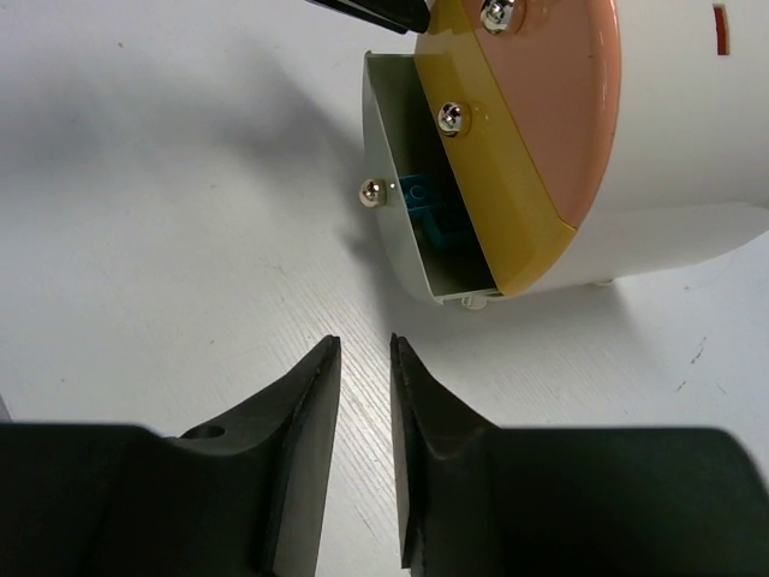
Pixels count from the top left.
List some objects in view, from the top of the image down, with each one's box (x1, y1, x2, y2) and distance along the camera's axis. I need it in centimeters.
blue plastic block: [400, 174, 441, 221]; 38.0 cm
blue plastic block: [423, 204, 476, 250]; 37.1 cm

